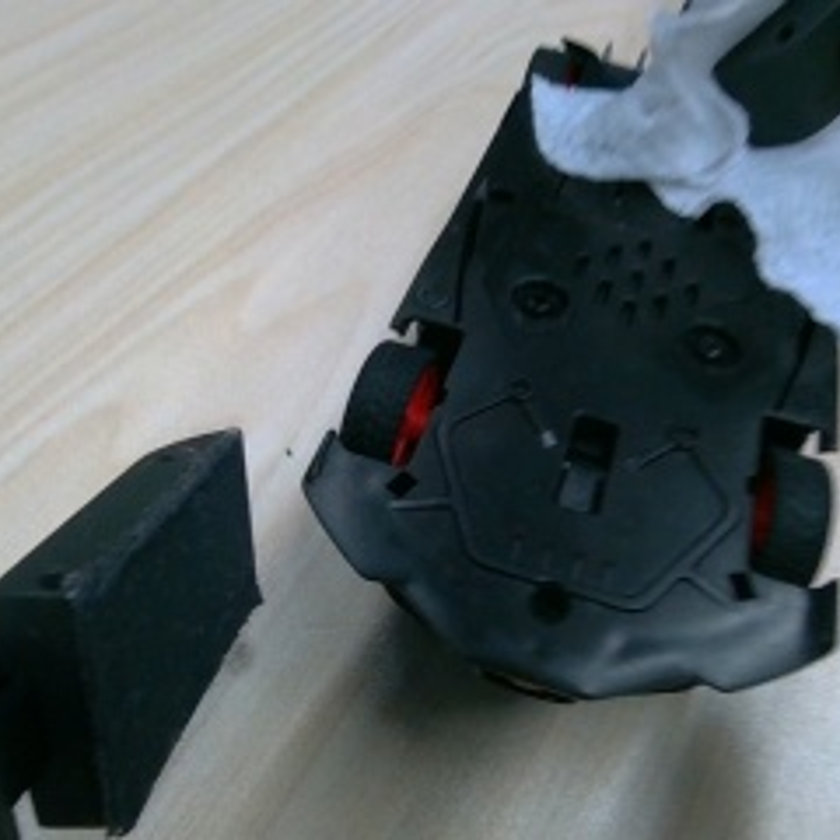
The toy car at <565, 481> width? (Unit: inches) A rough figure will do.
Best guess: 2 inches.
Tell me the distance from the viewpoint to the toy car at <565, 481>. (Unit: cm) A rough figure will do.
Around 9 centimetres.
